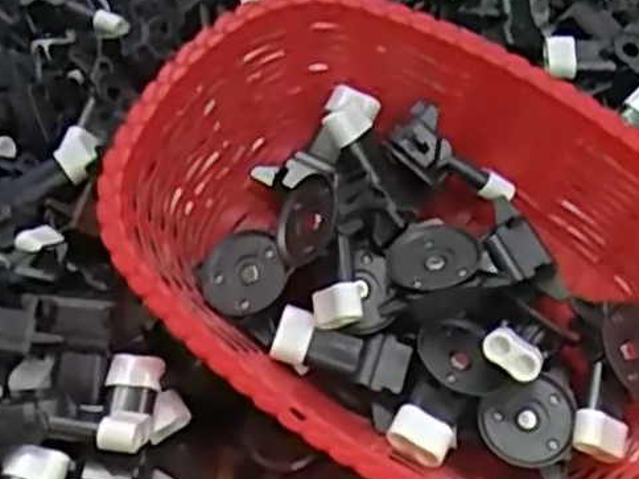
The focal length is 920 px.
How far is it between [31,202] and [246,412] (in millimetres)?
158

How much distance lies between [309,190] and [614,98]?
20.1cm

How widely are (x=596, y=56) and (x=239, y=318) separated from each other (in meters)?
0.25

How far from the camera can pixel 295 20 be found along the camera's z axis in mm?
444

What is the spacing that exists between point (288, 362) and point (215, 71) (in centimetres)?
14.2

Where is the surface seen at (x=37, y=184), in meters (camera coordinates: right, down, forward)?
(-0.146, -0.029, 0.485)

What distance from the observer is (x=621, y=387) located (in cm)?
39.8

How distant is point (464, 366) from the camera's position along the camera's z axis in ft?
1.32

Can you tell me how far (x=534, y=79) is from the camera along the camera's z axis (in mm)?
420

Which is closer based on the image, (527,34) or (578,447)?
(578,447)

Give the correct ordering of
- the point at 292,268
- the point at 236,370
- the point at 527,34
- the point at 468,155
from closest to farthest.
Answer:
the point at 236,370
the point at 292,268
the point at 468,155
the point at 527,34

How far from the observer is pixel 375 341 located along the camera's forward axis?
16.46 inches

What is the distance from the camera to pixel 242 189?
47.4 cm

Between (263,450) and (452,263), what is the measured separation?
0.12m

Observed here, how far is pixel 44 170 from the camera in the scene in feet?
1.60

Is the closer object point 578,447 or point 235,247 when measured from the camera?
point 578,447

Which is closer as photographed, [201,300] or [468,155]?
[201,300]

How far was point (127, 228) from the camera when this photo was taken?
15.89 inches

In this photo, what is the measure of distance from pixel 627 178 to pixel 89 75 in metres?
0.30

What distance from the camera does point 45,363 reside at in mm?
427

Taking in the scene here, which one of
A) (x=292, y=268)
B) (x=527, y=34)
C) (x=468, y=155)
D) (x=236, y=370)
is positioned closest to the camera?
(x=236, y=370)

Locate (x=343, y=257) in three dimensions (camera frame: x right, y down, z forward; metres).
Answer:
(0.011, 0.008, 0.410)

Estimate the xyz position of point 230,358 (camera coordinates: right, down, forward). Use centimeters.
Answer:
(-3.6, 4.8, 37.5)
